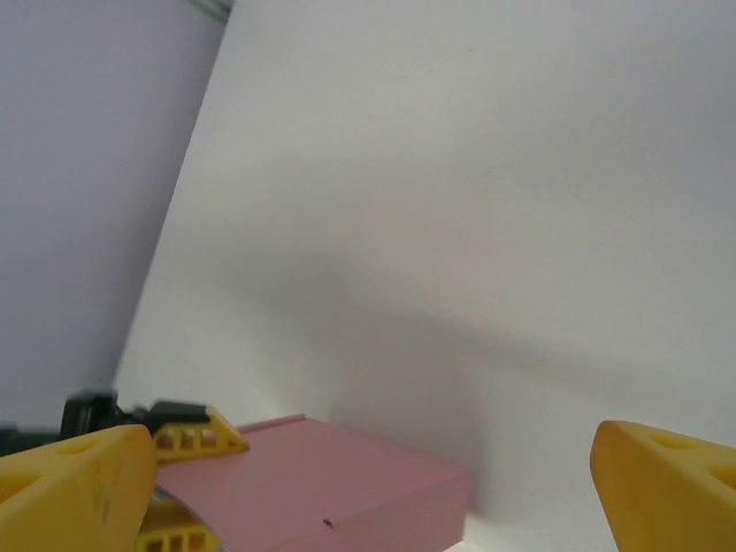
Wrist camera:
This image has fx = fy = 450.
As far as I can tell, the surface at (618,39) is 11 inches from the camera.
As far as I can tell, the surface at (5,381) is 26 inches from the camera.
As far as I can tell, the surface at (518,139) is 12 inches from the camera.
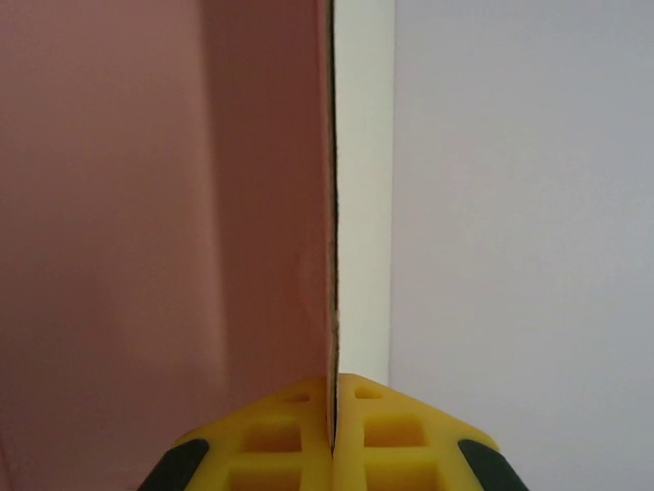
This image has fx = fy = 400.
As far as I can tell, the surface at (481,365) is 21 inches from the camera.
As far as I can tell, the surface at (400,297) is 22 inches from the camera.
As far as I can tell, the surface at (500,347) is 20 inches from the camera.
